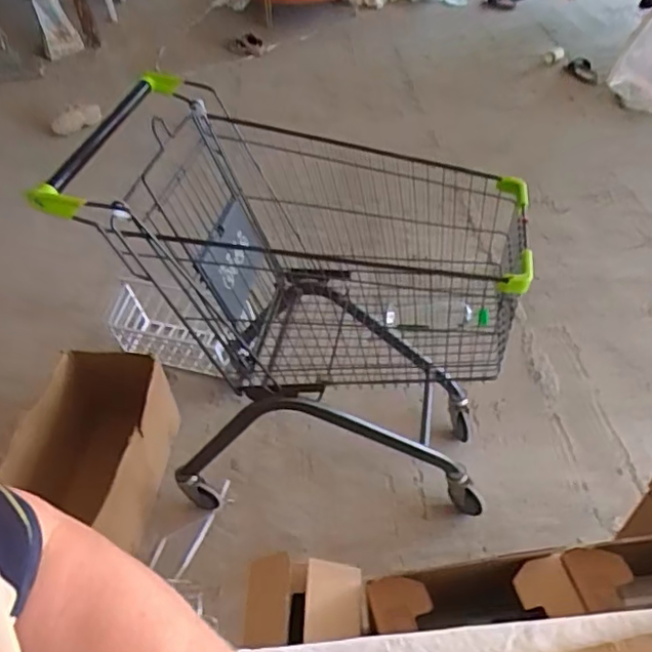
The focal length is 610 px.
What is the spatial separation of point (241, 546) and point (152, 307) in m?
0.94

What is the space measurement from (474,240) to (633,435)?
762mm

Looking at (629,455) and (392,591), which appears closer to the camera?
(392,591)

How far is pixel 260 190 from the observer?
4.543 feet

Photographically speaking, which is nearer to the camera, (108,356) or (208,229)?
(208,229)

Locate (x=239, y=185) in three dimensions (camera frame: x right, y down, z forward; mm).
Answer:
(-192, -313, 1357)

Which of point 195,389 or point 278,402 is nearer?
point 278,402

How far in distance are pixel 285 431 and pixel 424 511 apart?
444 mm

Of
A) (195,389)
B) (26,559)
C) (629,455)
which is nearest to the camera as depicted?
(26,559)

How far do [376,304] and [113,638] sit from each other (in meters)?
1.10

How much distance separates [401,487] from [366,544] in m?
0.17

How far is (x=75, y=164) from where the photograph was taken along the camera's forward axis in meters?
1.61

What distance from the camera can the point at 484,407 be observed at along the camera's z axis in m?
1.67

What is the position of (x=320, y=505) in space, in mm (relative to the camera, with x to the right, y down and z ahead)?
(-14, 445, 1511)

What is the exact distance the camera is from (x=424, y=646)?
60.1 cm

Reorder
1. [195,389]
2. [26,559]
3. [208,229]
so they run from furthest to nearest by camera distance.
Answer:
1. [195,389]
2. [208,229]
3. [26,559]

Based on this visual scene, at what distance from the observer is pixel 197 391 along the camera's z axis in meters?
1.85

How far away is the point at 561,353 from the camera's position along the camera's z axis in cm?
179.1

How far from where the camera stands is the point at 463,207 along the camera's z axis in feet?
4.00

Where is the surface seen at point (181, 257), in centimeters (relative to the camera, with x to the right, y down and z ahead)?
(-24.5, -11.6, 103.8)

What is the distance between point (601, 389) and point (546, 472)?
32.9cm

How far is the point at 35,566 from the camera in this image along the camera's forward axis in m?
0.33

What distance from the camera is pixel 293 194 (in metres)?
1.37
